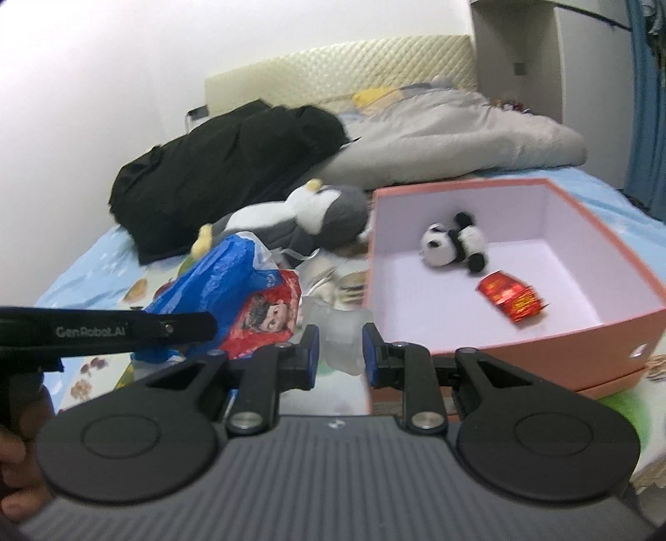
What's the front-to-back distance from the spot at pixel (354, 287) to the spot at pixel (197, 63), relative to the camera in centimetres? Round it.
126
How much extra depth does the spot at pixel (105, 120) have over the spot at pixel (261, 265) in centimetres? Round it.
113
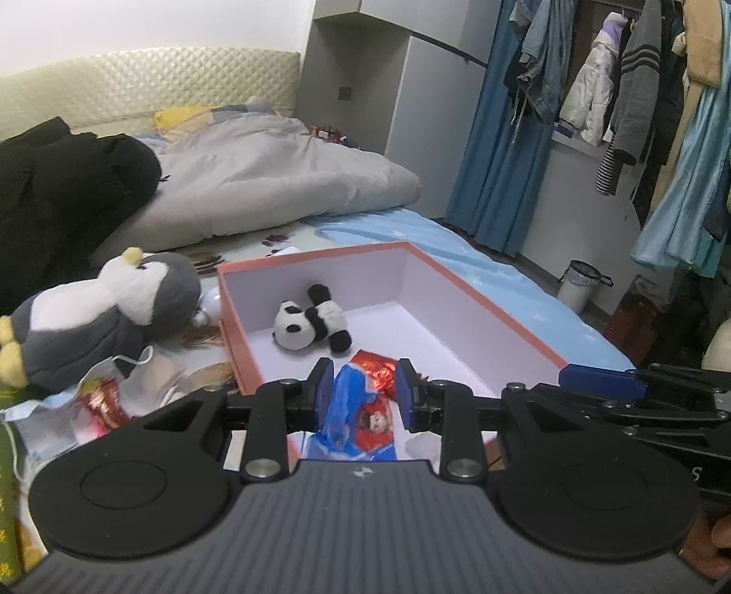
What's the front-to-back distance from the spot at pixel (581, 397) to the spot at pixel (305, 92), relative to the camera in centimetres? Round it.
167
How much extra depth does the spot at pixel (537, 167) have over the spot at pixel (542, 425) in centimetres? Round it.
184
